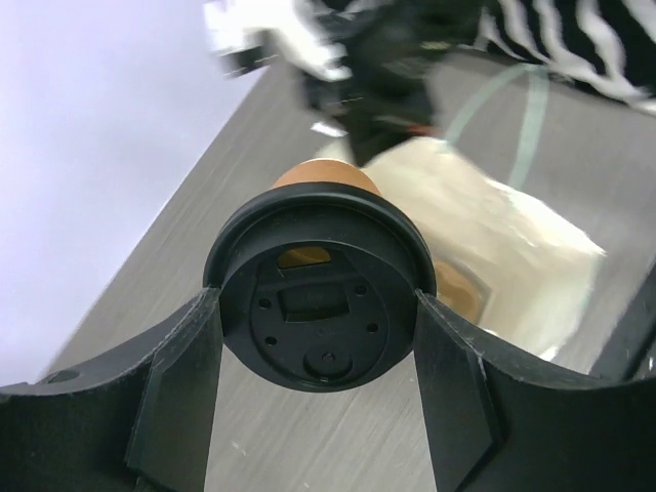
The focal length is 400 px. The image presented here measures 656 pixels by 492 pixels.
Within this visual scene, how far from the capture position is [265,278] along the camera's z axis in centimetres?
13.3

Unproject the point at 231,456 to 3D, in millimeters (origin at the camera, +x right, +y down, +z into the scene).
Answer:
(-143, 304, 582)

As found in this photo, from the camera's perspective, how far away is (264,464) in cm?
56.7

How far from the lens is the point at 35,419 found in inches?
1.92

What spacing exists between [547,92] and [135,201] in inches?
27.15

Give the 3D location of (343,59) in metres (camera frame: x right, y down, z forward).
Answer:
(0.009, -0.116, 0.246)

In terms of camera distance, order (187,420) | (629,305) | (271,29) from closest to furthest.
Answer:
(187,420), (271,29), (629,305)

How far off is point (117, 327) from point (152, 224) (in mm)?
189

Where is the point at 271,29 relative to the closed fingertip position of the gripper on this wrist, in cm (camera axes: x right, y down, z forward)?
(-2.9, -13.9, 7.1)

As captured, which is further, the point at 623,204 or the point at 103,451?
the point at 623,204

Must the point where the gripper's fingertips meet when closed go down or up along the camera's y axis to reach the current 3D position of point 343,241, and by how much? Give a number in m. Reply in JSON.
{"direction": "up", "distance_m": 0.020}

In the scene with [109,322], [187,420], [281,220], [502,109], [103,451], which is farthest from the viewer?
[109,322]

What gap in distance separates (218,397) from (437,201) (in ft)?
1.488

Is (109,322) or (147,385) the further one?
(109,322)

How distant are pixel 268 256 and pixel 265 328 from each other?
3.0 centimetres

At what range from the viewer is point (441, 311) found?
0.118 meters

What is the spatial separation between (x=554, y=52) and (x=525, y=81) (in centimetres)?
6.8

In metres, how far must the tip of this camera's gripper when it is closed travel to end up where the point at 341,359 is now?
0.025

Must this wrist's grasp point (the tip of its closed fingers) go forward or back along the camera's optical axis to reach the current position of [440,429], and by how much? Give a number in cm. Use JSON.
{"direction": "back", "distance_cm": 4.4}

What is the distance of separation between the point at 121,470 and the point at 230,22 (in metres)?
0.222

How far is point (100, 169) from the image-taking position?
1.961ft

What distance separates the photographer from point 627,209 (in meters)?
0.544

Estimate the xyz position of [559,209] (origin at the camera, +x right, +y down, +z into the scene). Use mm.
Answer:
(326, -55, 566)

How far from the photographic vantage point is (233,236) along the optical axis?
0.136 m

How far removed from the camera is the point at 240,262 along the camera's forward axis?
0.425ft

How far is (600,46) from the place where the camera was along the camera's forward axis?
20.81 inches

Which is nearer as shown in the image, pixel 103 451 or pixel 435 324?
pixel 103 451
